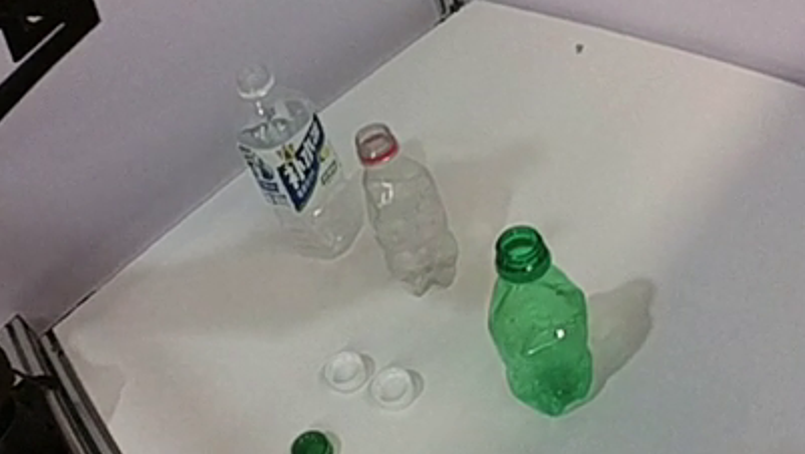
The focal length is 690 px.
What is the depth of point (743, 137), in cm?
61.2
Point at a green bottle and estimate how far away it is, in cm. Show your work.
Pixel: (539, 324)
Edges: (488, 325), (586, 316)
Span in pixels = √((586 − 488)² + (325 − 316)²) = 98 px
True span ≈ 6.0 cm
Distance from the camera = focal length × true span / span in pixels = 690 × 6.0 / 98 = 42.2 cm
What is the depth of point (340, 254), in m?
0.635
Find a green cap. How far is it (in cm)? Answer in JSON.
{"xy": [310, 450], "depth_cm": 47.7}
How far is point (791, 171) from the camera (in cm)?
56.5
